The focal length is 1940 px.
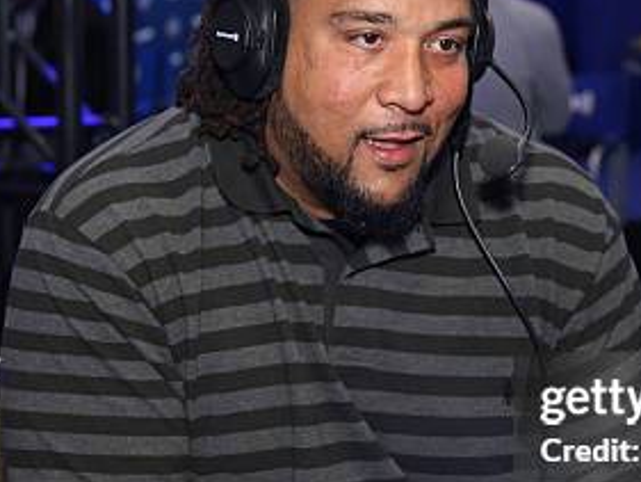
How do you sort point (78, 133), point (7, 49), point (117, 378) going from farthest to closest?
1. point (7, 49)
2. point (78, 133)
3. point (117, 378)

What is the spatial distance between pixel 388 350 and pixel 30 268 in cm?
34

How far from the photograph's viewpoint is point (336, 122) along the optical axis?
1.80m

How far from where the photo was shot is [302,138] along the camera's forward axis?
183 centimetres

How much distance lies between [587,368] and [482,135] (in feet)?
0.86

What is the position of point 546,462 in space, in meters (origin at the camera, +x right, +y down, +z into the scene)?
(0.22, 0.21, 1.87)

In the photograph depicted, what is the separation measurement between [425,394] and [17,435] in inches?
15.0

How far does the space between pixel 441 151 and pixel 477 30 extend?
134 millimetres

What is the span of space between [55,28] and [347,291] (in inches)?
89.3

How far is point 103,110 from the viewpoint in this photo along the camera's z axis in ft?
16.5

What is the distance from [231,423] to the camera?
177 cm

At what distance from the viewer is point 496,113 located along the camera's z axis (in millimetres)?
3586

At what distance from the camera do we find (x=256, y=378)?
177cm

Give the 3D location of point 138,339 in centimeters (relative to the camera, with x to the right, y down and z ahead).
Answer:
(-16, 9, 175)

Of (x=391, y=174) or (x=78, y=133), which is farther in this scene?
(x=78, y=133)

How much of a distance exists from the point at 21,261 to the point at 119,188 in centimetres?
11

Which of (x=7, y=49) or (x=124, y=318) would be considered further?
(x=7, y=49)

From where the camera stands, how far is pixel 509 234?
188 cm

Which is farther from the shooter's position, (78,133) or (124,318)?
(78,133)

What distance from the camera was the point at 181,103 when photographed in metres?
1.93

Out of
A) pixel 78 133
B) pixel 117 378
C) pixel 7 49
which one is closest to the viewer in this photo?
pixel 117 378

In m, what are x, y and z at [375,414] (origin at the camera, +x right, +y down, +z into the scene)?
(0.05, 0.16, 1.81)

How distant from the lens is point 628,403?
1903 mm
